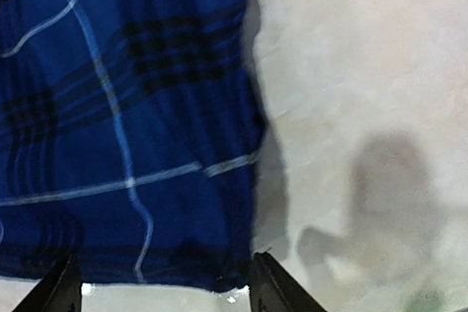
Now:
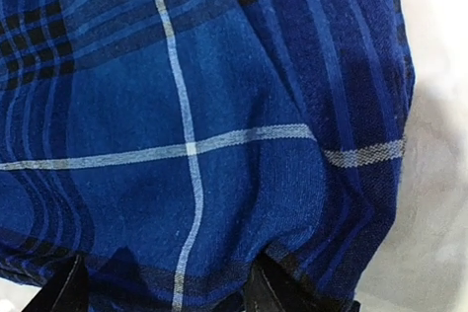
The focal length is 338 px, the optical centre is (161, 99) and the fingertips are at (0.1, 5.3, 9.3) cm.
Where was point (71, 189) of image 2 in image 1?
[63, 211]
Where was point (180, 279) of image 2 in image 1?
[144, 253]
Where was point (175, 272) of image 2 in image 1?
[142, 249]
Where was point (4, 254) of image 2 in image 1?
[23, 260]
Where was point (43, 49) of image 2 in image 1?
[38, 122]
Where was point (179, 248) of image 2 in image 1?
[141, 238]
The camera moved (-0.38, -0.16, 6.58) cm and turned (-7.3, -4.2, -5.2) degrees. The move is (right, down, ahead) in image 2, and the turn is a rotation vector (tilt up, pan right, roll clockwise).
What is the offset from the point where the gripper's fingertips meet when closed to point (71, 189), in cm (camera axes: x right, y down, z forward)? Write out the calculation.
Match in image 1: (63, 211)
Lens distortion: too large to triangulate
Depth by eye ≈ 13.3 cm
Right of the camera ≈ -3.7 cm
Down from the camera ≈ 3.7 cm
Offset = (right, down, depth) - fingertips = (-3.7, 3.7, 13.3) - (0.1, 5.3, 9.3) = (-3.8, -1.6, 4.0) cm
If I closed now, would that point be between the fingertips? no
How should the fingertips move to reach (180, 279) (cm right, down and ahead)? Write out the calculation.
Match in image 1: (144, 253)
Lens distortion: significant, but it mostly cancels in the depth
With the camera's turn undone = (144, 253) rotated by (7.3, 4.2, 5.2) degrees = (158, 202)
Disparity in y = 202 - 279 = -77 px
Pixels from centre = 202 - 99 = 103 px
Depth = (focal length · move down - pixels from centre · move ahead) / disparity = (338 · (-0.16) - 103 · 6.58) / (-77) = (-54.08 - 677.74) / (-77) = -731.82 / (-77) = 9.5 cm
Right of the camera ≈ 0.6 cm
Down from the camera ≈ 5.6 cm
Offset = (right, down, depth) - fingertips = (0.6, 5.6, 9.5) - (0.1, 5.3, 9.3) = (0.5, 0.3, 0.2) cm
If I closed now, would that point be between the fingertips? yes
